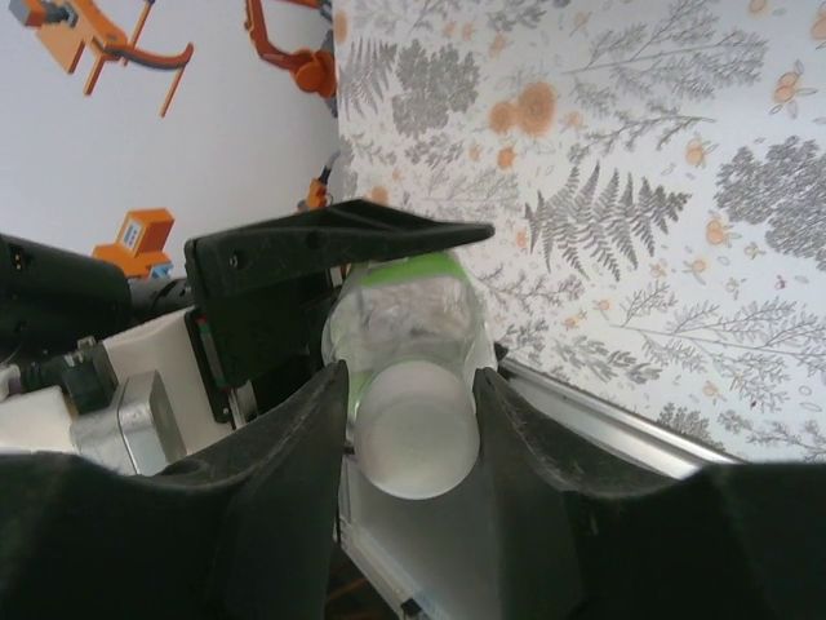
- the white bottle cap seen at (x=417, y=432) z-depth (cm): 13
